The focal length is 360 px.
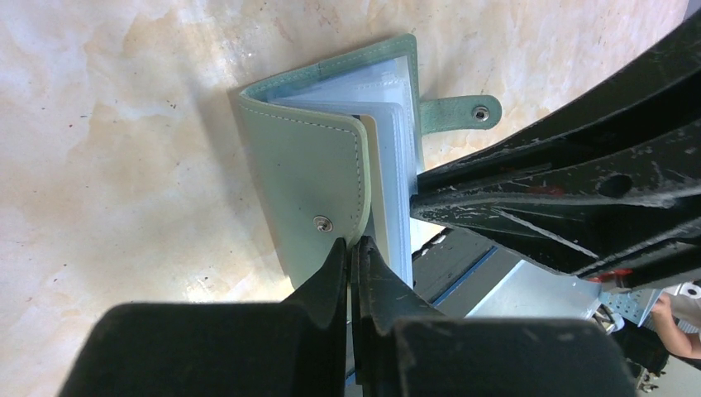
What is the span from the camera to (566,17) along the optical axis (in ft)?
0.958

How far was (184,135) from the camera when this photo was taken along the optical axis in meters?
0.137

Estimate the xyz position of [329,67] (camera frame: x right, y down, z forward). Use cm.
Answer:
(-1.2, -6.0, 16.3)

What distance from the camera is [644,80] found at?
11.7cm

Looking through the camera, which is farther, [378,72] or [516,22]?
[516,22]

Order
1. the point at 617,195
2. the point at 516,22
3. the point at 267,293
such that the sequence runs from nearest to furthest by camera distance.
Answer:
the point at 617,195 < the point at 267,293 < the point at 516,22

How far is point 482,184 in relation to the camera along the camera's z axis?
0.148 meters

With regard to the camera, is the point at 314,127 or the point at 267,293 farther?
the point at 267,293

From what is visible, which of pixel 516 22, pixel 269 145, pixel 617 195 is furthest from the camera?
pixel 516 22

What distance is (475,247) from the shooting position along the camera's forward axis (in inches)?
12.81

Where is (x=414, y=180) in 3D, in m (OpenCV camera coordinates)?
(0.027, -0.008, 0.167)

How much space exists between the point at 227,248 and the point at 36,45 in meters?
0.098

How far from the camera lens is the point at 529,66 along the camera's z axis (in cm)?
28.1

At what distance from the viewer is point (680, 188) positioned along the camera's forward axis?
3.91 inches

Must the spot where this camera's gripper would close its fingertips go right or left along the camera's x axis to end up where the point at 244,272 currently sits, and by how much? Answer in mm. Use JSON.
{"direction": "left", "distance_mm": 55}

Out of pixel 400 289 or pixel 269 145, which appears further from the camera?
pixel 269 145

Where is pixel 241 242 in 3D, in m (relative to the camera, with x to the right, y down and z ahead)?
(-0.054, 0.021, 0.169)

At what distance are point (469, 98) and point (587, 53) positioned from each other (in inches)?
8.90

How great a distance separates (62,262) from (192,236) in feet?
0.144

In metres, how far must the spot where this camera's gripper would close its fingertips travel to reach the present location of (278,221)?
0.038

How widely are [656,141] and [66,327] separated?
8.40 inches

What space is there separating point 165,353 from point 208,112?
125mm

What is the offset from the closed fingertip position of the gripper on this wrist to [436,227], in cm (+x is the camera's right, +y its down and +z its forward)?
(6.1, 0.3, 12.6)

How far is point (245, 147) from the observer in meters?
0.154

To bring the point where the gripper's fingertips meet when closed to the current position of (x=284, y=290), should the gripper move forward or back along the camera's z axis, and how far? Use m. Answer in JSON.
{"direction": "forward", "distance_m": 0.049}

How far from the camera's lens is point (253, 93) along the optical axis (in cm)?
14.5

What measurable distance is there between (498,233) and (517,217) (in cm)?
2.0
